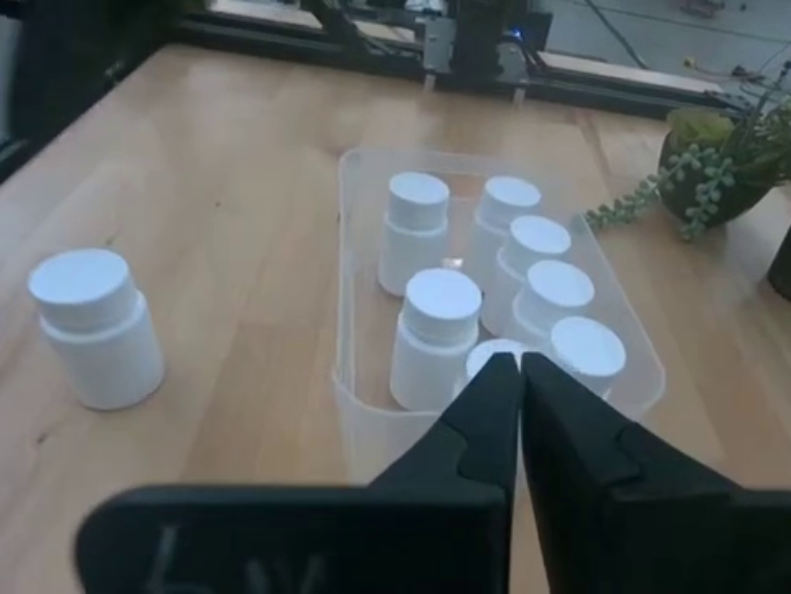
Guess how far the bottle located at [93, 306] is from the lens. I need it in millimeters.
Approx. 216 mm.

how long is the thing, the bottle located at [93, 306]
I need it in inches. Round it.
Approx. 3 in.

